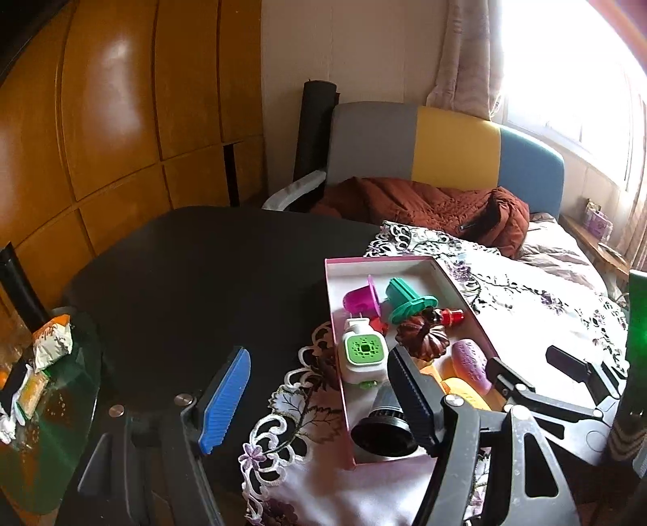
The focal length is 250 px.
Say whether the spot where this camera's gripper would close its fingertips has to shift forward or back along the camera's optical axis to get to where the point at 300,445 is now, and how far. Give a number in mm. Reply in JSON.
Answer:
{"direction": "forward", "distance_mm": 65}

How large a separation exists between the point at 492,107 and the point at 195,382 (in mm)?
1358

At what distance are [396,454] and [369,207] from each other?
0.728 meters

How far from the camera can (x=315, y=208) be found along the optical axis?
35.09 inches

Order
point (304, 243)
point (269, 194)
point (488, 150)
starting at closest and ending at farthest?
point (304, 243), point (488, 150), point (269, 194)

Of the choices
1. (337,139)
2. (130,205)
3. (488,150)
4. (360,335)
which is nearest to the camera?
(360,335)

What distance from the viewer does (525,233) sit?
598 mm

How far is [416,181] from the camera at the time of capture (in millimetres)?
853

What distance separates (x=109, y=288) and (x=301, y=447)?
48.8 cm

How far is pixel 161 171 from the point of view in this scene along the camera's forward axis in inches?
29.74

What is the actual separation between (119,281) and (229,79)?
3.680 ft

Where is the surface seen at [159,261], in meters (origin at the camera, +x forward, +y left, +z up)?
(0.461, 0.344, 0.046)

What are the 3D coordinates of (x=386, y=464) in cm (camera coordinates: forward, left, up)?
(17.6, -6.2, -16.5)

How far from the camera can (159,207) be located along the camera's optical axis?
0.796m

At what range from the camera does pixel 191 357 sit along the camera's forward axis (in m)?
0.277

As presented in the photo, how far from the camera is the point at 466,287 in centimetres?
38.0

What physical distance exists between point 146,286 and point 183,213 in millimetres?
385

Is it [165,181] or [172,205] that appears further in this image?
[172,205]

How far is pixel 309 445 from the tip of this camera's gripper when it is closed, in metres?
0.134

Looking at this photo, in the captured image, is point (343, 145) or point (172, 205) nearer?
point (172, 205)

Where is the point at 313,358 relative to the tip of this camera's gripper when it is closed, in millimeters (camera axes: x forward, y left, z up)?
(150, 4, -53)

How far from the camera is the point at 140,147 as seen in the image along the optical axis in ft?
2.044

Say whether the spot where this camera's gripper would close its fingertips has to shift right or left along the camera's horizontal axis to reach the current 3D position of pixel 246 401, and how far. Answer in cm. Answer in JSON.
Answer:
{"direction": "left", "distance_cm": 7.5}

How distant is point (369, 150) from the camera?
0.937m

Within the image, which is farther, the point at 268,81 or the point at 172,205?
the point at 268,81

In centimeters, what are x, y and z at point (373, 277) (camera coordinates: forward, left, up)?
(39.6, -9.0, 0.9)

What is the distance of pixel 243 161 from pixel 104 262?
95.7 centimetres
